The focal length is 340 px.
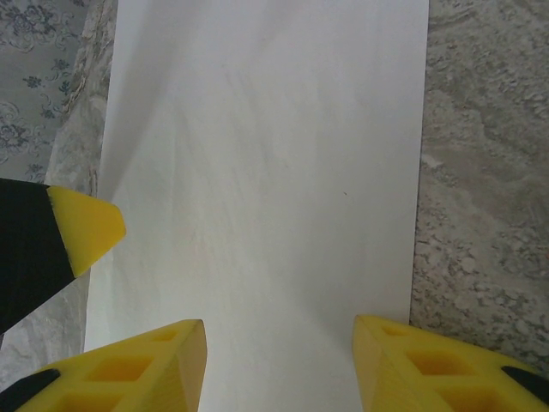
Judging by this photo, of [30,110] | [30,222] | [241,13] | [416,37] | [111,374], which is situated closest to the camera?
[111,374]

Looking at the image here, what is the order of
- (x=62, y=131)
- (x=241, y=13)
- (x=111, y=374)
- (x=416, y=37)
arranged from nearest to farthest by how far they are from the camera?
(x=111, y=374) < (x=416, y=37) < (x=241, y=13) < (x=62, y=131)

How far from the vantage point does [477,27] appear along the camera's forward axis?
3.33 inches

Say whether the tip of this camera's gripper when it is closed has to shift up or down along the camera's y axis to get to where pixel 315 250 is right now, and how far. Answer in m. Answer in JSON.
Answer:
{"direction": "up", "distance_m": 0.021}

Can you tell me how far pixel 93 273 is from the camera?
8.85 inches

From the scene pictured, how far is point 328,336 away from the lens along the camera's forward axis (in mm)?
106

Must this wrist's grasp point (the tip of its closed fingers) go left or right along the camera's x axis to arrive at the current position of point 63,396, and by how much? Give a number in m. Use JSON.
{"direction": "left", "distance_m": 0.037}

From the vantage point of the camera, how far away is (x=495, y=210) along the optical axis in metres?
0.079

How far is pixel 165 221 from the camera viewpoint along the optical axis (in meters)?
0.172

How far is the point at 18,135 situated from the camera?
338mm

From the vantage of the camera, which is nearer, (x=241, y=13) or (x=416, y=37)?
(x=416, y=37)

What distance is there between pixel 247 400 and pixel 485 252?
0.098m

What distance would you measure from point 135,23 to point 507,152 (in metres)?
0.224

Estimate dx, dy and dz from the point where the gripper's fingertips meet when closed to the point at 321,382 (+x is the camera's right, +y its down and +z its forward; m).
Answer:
(0.013, 0.021, 0.013)

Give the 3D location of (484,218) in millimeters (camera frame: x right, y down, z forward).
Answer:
(50, 3, 80)

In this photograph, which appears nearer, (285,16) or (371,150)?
(371,150)

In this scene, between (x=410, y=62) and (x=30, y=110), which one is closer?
(x=410, y=62)

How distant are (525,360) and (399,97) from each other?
72 millimetres

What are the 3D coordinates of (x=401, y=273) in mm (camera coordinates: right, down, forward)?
(35, 18, 92)

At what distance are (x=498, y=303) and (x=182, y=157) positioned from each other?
141mm

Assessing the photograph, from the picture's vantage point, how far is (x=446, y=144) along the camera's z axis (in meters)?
0.087

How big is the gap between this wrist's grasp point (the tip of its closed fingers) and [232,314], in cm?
4.6

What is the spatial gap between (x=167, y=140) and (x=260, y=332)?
10.9cm

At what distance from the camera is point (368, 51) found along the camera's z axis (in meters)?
0.104

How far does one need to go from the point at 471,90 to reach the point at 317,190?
0.169 ft

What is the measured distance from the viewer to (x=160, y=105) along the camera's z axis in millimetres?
184

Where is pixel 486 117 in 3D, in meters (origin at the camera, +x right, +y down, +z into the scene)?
(0.052, -0.022, 0.082)
